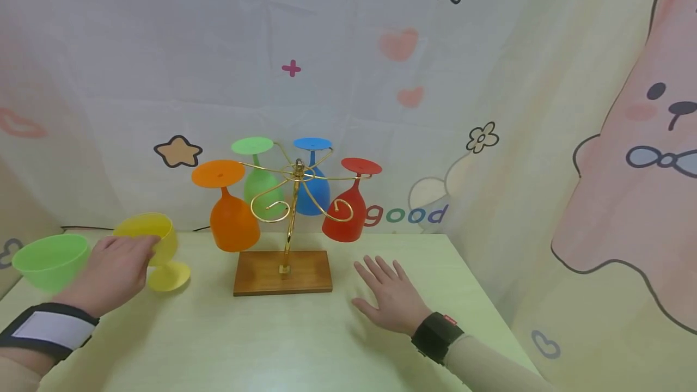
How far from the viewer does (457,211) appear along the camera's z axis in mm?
827

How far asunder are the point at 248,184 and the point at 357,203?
0.22 m

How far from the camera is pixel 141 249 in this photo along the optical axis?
16.04 inches

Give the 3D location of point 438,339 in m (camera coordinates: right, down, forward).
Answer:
(0.141, 0.235, 0.414)

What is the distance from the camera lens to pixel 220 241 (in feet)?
1.64

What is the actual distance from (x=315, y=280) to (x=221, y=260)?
0.744ft

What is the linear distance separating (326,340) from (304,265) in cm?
19.4

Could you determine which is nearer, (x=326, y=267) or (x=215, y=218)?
(x=215, y=218)

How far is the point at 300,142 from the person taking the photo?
55.7 centimetres

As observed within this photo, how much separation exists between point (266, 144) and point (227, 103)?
0.15 m

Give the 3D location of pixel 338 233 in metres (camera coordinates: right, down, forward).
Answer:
(-0.011, 0.084, 0.568)

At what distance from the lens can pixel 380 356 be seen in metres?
0.53

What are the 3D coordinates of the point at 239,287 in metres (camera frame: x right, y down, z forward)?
(-0.221, 0.213, 0.591)

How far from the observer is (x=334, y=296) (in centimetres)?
62.5

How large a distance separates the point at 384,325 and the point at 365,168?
302 millimetres

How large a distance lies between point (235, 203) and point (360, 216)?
23.5 centimetres

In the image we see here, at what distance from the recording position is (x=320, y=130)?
24.49 inches

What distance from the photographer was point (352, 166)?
0.51 metres

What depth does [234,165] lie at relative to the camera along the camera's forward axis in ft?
1.41
